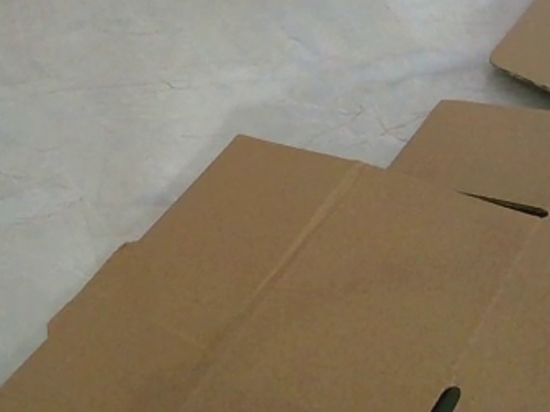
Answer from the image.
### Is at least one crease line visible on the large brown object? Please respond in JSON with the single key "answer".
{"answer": "yes"}

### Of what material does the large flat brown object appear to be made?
It appears to be made of cardboard.

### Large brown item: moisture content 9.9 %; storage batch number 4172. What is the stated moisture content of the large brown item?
The stated moisture content of the large brown item is 9.9 %.

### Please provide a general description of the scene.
A flattened brown cardboard box with fold lines and narrow slots lies on a pale grey surface. The surface bears faint wrinkles or markings, and another piece of brown cardboard is partly visible in the upper right corner.

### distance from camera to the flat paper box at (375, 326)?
0.162 m

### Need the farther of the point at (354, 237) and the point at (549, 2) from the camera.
the point at (549, 2)

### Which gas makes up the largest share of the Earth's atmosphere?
Nitrogen

